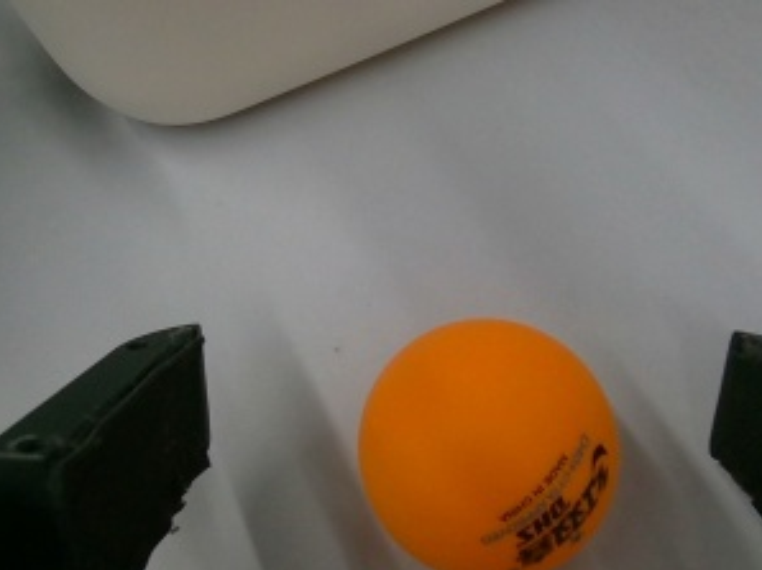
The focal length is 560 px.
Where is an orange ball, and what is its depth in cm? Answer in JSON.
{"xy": [489, 451], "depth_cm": 7.1}
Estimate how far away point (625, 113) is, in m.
0.148
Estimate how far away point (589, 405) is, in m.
0.076
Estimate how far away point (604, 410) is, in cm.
7.9
